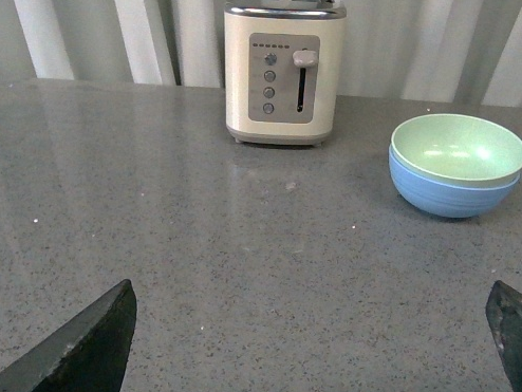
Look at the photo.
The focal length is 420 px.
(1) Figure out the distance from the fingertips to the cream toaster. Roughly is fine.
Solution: 45 cm from the fingertips.
